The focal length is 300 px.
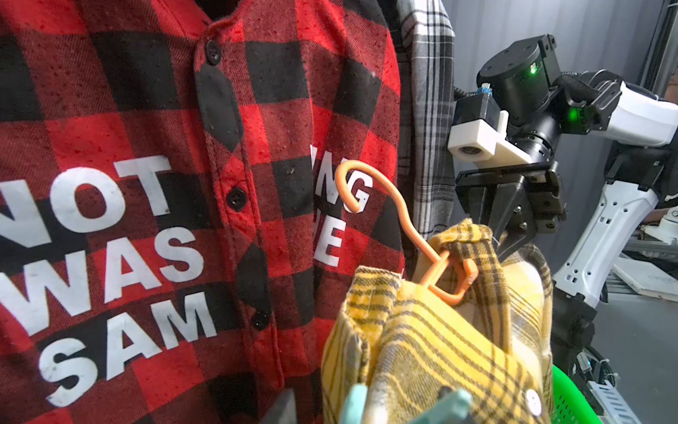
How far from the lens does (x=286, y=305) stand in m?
0.218

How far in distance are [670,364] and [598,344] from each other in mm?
116

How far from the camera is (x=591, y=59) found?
651 mm

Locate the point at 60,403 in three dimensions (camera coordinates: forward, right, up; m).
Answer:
(0.181, -0.158, -0.103)

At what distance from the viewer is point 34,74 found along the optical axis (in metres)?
0.165

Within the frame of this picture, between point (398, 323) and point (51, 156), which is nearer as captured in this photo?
point (398, 323)

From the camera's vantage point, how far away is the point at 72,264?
7.50 inches

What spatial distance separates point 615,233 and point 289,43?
54.9 centimetres

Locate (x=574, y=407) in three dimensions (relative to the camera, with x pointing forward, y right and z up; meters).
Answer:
(0.340, 0.293, -0.226)

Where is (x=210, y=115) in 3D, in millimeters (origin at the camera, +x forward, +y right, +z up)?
(194, -76, 54)

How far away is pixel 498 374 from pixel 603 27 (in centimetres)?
83.3

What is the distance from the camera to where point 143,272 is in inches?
8.42

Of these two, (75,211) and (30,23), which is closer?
(30,23)

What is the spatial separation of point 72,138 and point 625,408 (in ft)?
2.448

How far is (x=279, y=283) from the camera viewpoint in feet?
0.710

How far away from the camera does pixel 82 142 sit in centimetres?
18.5

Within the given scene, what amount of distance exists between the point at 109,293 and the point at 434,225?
26.0 centimetres

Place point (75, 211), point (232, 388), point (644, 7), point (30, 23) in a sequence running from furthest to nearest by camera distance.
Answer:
point (644, 7), point (232, 388), point (75, 211), point (30, 23)

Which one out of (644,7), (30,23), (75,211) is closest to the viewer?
(30,23)

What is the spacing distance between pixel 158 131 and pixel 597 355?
2.486ft

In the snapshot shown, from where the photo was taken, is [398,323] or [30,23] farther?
[30,23]

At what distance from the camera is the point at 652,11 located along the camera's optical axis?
24.15 inches

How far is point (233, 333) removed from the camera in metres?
0.232
